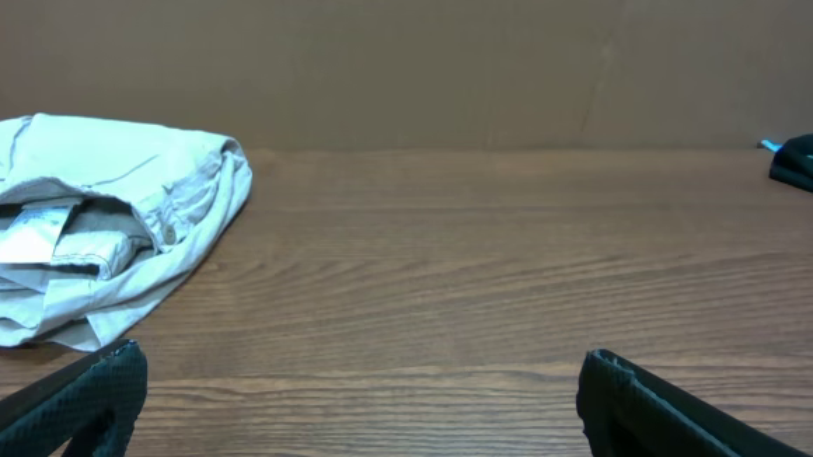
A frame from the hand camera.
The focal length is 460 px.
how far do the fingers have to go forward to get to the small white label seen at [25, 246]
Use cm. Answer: 21.3 centimeters
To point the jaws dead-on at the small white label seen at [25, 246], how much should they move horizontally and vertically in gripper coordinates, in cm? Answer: left: 25.0 centimeters; down: 10.0 centimeters
